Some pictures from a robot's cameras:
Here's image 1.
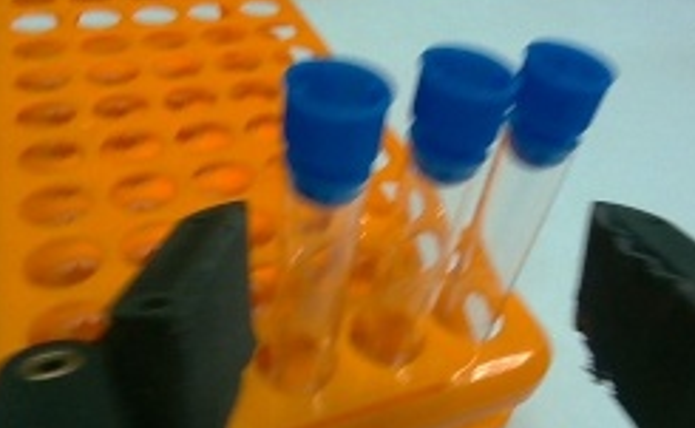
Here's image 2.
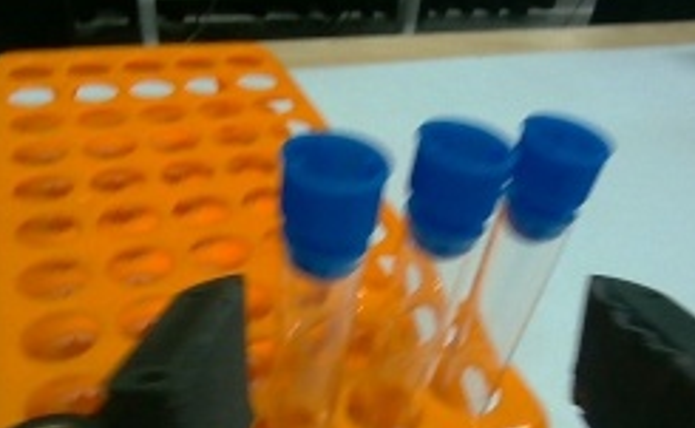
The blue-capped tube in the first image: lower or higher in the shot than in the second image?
higher
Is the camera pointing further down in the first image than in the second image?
yes
